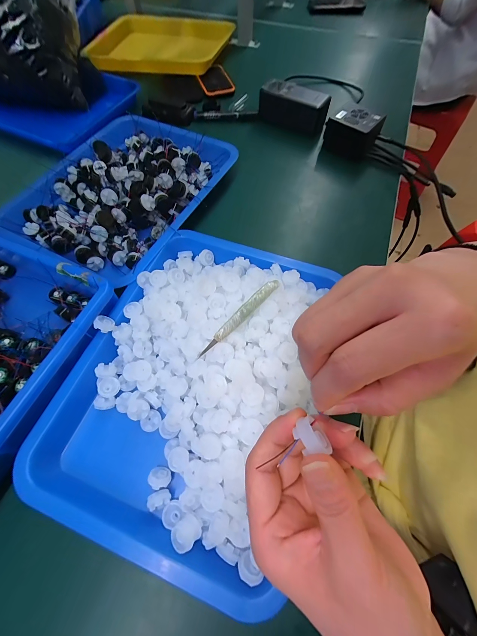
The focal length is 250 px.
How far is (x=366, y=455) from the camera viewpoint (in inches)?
4.88

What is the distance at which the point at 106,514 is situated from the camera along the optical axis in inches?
8.48

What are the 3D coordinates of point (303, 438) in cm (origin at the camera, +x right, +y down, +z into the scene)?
(3.2, 5.8, 12.1)

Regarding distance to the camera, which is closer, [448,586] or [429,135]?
[448,586]

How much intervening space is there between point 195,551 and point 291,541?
129 millimetres

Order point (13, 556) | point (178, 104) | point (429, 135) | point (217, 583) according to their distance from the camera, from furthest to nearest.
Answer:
point (429, 135) → point (178, 104) → point (13, 556) → point (217, 583)

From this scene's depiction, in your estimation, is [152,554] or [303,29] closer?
[152,554]

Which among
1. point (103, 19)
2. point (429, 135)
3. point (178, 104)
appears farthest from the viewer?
point (429, 135)

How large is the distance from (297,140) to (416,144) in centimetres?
186.6

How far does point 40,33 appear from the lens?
1.474 ft

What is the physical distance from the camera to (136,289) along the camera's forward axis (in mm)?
306

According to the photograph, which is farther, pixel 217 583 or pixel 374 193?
pixel 374 193

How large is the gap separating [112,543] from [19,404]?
0.145 meters

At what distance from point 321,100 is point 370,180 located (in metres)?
0.172

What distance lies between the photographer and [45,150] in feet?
1.511

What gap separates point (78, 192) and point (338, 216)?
16.44 inches

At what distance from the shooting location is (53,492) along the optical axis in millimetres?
218

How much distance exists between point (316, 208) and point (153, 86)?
1.466 feet

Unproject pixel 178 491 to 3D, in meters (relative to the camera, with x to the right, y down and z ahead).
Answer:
(-0.058, 0.167, 0.241)

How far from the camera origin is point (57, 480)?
22.7 cm

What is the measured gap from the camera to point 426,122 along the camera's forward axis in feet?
3.683

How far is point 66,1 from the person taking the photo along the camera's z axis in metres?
0.482

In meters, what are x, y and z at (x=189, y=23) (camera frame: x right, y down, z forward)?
(-0.121, -0.731, 0.623)
